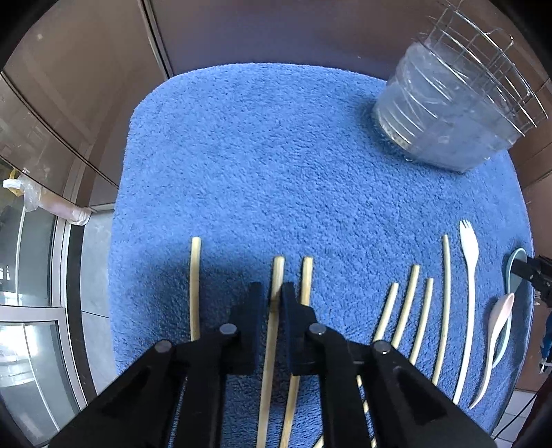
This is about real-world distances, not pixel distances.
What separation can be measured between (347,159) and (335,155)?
0.033ft

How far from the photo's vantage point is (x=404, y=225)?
13.8cm

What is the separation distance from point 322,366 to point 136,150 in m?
0.197

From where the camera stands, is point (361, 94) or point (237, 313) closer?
point (237, 313)

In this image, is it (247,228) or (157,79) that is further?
(157,79)

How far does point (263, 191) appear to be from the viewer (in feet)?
0.455

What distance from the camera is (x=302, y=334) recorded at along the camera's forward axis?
80 millimetres

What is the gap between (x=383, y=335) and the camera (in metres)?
0.119

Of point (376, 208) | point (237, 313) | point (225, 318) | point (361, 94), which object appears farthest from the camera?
point (361, 94)

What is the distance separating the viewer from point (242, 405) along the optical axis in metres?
0.105

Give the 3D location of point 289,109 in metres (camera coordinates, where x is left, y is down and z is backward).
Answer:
(-0.014, -0.104, -0.157)

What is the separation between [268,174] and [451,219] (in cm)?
16.8

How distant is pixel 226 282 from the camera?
124 mm

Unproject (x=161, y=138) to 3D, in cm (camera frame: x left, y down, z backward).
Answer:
(9.4, -7.9, -14.7)

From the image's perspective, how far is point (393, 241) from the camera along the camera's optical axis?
0.442ft

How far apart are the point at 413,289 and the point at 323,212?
0.287 ft

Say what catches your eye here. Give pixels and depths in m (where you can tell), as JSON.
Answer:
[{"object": "white fork", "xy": [468, 272]}, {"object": "wire rack", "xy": [452, 114]}, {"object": "pink spoon", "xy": [497, 327]}, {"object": "blue towel", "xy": [276, 155], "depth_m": 0.146}]

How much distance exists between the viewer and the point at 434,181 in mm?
149
